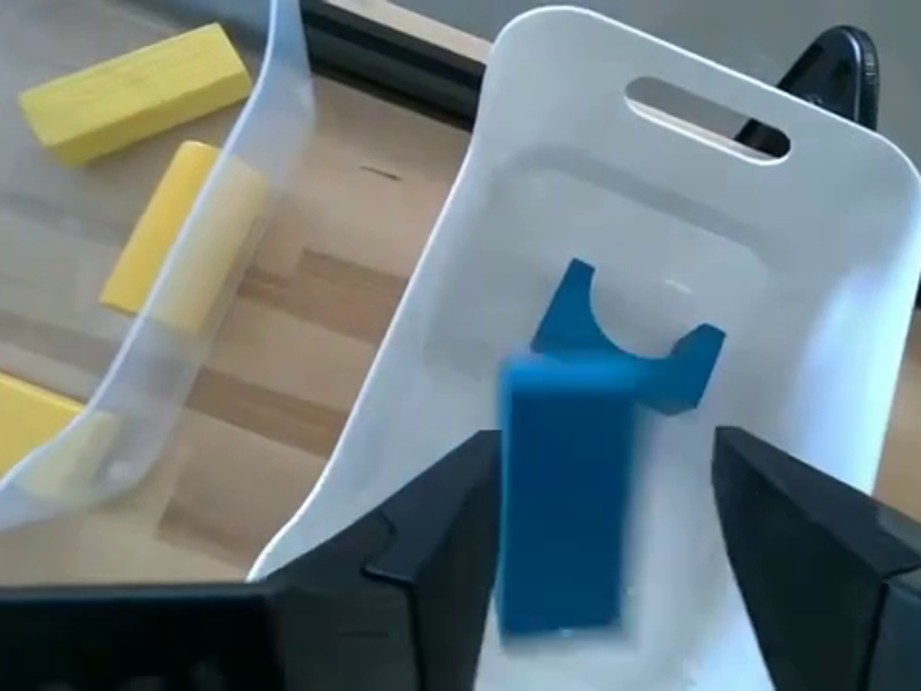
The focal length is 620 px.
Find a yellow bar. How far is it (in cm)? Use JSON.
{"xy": [169, 83], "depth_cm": 22.3}
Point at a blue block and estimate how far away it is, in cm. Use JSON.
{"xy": [570, 334], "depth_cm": 21.6}
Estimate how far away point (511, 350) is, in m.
0.236
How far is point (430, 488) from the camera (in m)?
0.080
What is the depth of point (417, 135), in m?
0.254
